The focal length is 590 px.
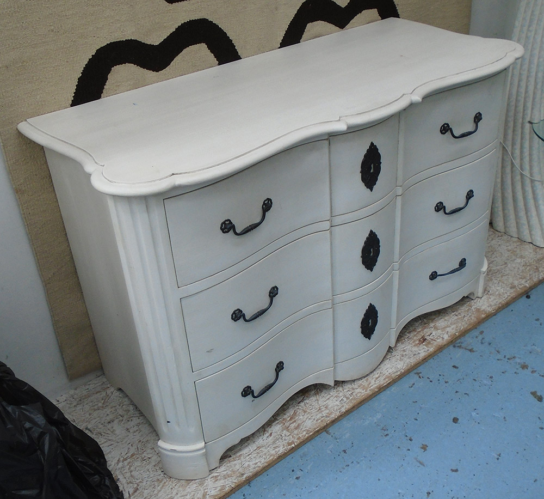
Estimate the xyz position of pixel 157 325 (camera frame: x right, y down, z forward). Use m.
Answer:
(-0.23, 0.16, 1.22)

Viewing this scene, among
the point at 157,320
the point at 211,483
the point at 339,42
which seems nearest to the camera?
the point at 157,320

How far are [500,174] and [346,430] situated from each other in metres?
1.14

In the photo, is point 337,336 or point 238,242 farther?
point 337,336

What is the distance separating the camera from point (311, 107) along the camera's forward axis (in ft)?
4.22

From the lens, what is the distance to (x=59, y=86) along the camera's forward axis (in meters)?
1.38

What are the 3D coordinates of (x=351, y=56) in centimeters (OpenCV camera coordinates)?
(21, -51, 157)

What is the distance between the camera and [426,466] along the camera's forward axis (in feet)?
4.78

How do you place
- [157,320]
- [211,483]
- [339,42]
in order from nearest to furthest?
[157,320] → [211,483] → [339,42]

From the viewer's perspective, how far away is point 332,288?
1.50 m

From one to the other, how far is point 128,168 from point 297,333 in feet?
2.05

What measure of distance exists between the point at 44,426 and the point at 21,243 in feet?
1.71

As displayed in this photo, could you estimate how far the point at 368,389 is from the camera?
1.66 metres

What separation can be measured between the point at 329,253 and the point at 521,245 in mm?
1075

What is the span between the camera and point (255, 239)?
1258mm

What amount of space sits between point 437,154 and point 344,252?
1.19 feet

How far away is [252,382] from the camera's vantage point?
1.41m

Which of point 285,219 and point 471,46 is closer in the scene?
point 285,219

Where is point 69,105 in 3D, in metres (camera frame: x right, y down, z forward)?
(-0.48, -0.34, 1.41)

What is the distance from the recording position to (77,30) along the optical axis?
136cm

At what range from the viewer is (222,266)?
122 cm

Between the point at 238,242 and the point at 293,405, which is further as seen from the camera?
the point at 293,405

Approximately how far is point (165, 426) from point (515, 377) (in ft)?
3.23
